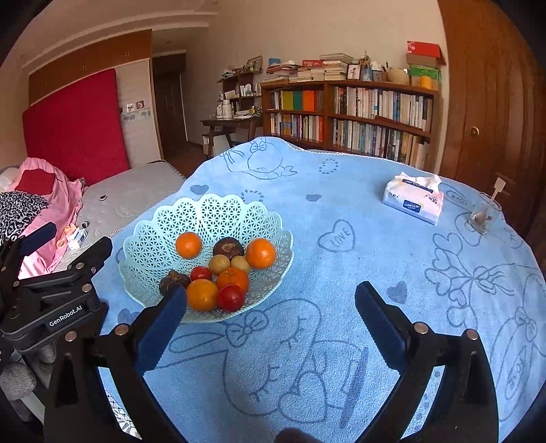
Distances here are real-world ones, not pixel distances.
distance between the spot at (x=365, y=296) and the spot at (x=283, y=199)	32.9 centimetres
the spot at (x=408, y=114) camera range	95.3 centimetres
d(the spot at (x=400, y=245), the spot at (x=260, y=241))	22.6 centimetres
